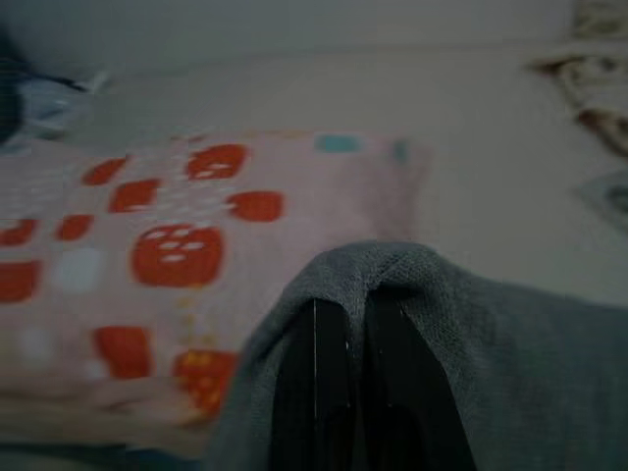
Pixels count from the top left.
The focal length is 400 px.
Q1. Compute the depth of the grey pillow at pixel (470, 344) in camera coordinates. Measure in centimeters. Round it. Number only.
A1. 10

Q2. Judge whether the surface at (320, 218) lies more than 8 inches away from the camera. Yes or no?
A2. yes

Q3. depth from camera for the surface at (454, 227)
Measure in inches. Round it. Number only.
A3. 21

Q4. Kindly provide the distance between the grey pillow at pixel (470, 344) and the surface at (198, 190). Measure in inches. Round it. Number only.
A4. 15

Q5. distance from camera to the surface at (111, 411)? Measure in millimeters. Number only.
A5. 373

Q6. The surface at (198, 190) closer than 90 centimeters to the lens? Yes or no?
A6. yes

